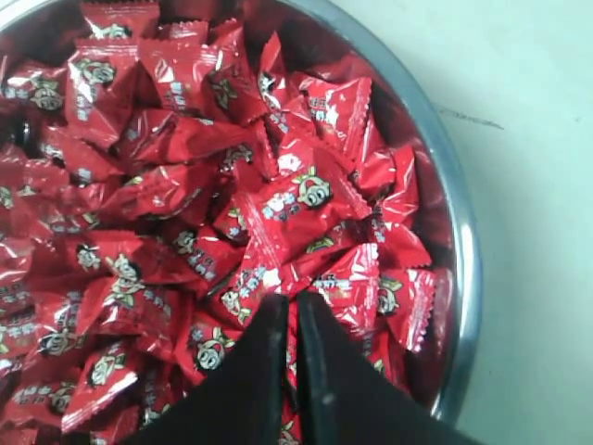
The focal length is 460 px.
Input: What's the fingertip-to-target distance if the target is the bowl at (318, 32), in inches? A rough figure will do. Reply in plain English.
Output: Measured from the fingertips, the bowl at (318, 32) is 4 inches away.
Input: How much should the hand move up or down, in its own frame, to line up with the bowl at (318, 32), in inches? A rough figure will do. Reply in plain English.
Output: The up/down move of the end effector in its own frame that lines it up with the bowl at (318, 32) is 3 inches up.
